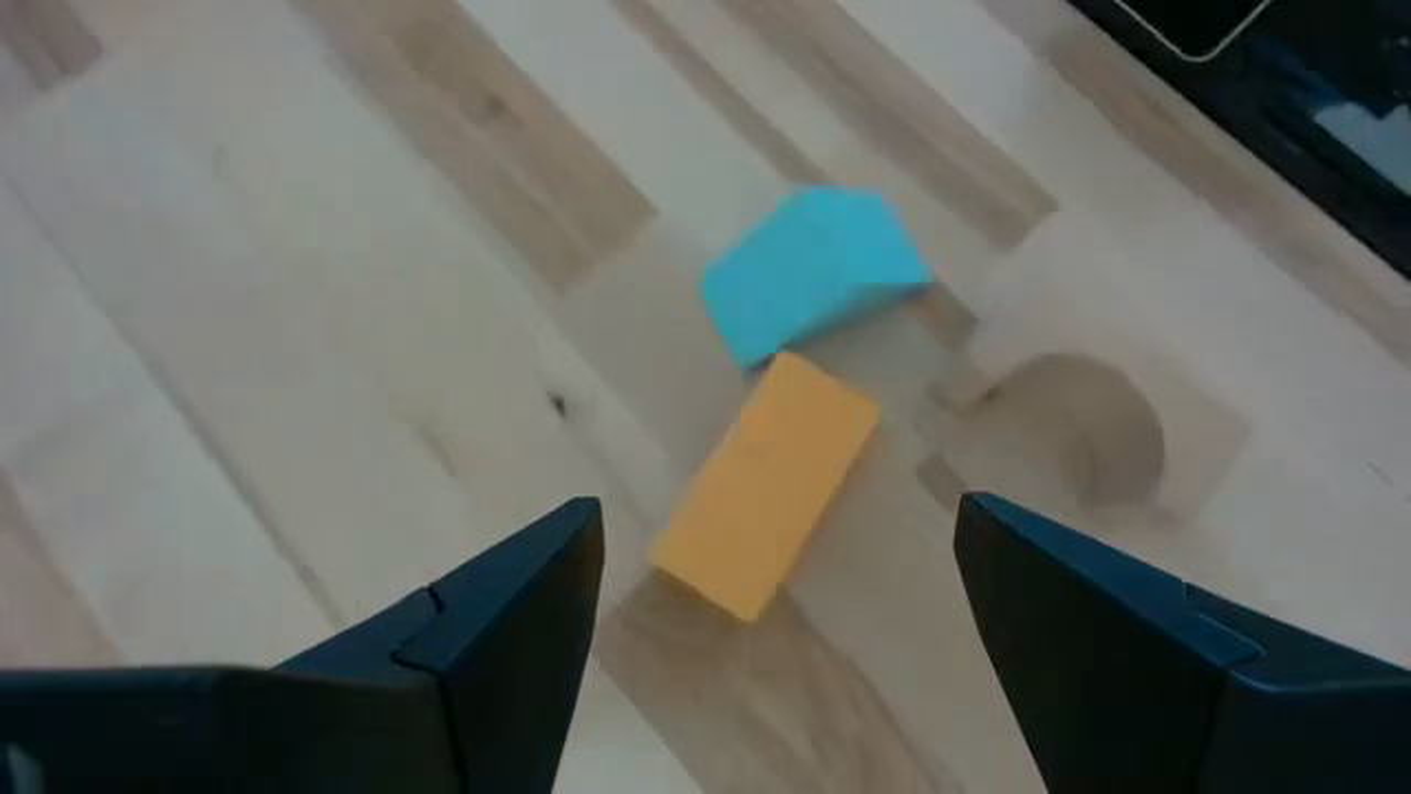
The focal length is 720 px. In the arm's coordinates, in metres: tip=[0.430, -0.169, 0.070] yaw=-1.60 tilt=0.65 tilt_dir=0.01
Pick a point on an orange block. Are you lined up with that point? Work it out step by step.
Orange block: at (768, 486)
Going straight down, the gripper lands at: (764, 560)
Offset right in the picture ~ 0.002 m
Offset up in the picture ~ 0.017 m
Picture right, in the arm's axes = (cos(yaw), sin(yaw)) = (cos(-1.60), sin(-1.60)) = (-0.029, -1.000)
Picture up, in the arm's axes = (-sin(yaw), cos(yaw)) = (1.000, -0.029)
Move = offset right * picture right + offset up * picture up = 0.002 * (-0.029, -1.000) + 0.017 * (1.000, -0.029) = (0.017, -0.002) m
New position = tip + move = (0.430, -0.169) + (0.017, -0.002) = (0.447, -0.171) m
Length of the move = sqrt(0.017**2 + (-0.002)**2) = 0.017 m
Lined up (within 0.02 m)? 0.017 < 0.02, so yes
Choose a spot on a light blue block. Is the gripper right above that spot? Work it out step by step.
Light blue block: at (814, 270)
Going straight down, the gripper lands at: (764, 560)
Offset right in the picture ~ 0.014 m
Offset up in the picture ~ 0.068 m
Picture right, in the arm's axes = (cos(yaw), sin(yaw)) = (cos(-1.60), sin(-1.60)) = (-0.029, -1.000)
Picture up, in the arm's axes = (-sin(yaw), cos(yaw)) = (1.000, -0.029)
Move = offset right * picture right + offset up * picture up = 0.014 * (-0.029, -1.000) + 0.068 * (1.000, -0.029) = (0.068, -0.016) m
New position = tip + move = (0.430, -0.169) + (0.068, -0.016) = (0.498, -0.185) m
Length of the move = sqrt(0.068**2 + (-0.016)**2) = 0.070 m
Lined up (within 0.02 m)? 0.070 >= 0.02, so no
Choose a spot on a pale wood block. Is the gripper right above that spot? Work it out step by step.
Pale wood block: at (1068, 420)
Going straight down, the gripper lands at: (764, 560)
Offset right in the picture ~ 0.082 m
Offset up in the picture ~ 0.037 m
Picture right, in the arm's axes = (cos(yaw), sin(yaw)) = (cos(-1.60), sin(-1.60)) = (-0.029, -1.000)
Picture up, in the arm's axes = (-sin(yaw), cos(yaw)) = (1.000, -0.029)
Move = offset right * picture right + offset up * picture up = 0.082 * (-0.029, -1.000) + 0.037 * (1.000, -0.029) = (0.035, -0.083) m
New position = tip + move = (0.430, -0.169) + (0.035, -0.083) = (0.465, -0.252) m
Length of the move = sqrt(0.035**2 + (-0.083)**2) = 0.090 m
Lined up (within 0.02 m)? 0.090 >= 0.02, so no
